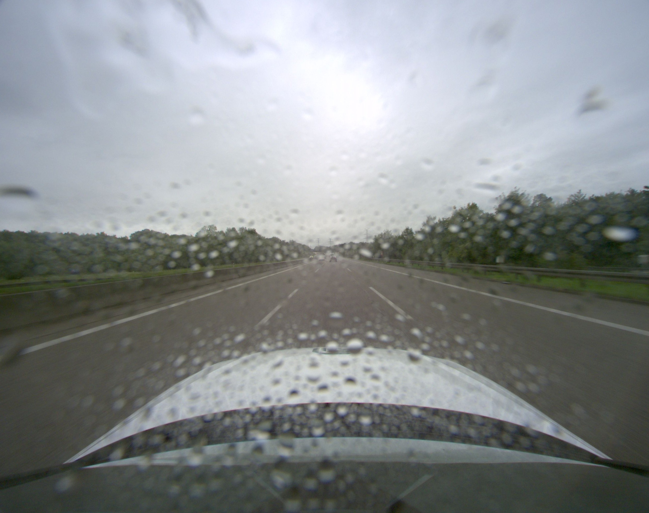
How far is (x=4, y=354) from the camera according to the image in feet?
13.3

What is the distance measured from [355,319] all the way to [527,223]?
2248 cm

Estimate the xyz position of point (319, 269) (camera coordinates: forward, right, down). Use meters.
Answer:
(29.28, -1.16, 1.69)

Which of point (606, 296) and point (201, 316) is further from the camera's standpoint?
point (606, 296)

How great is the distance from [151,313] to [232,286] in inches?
244

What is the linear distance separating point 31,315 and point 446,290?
1292cm

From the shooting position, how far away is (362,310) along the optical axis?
6773mm

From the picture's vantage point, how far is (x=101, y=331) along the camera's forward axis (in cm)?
525

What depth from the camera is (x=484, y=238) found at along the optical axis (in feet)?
72.7

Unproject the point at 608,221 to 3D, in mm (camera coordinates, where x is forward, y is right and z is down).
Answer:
(42323, 48728, -5722)

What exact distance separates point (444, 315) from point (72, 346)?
25.0 feet

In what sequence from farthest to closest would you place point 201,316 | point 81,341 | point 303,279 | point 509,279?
point 303,279 → point 509,279 → point 201,316 → point 81,341

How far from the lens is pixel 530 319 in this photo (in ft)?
18.2

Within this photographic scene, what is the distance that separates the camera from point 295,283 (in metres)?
14.0

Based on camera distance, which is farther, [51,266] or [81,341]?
[51,266]

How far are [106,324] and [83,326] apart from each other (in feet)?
1.46

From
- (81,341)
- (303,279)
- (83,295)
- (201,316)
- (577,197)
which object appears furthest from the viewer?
(577,197)

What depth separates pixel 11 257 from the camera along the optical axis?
123 ft

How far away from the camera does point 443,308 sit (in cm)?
685

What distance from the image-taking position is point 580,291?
886 cm

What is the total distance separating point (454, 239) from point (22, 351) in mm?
30796

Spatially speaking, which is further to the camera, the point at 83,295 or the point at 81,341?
the point at 83,295

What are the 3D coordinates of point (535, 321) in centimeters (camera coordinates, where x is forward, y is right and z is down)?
(539, 459, 144)
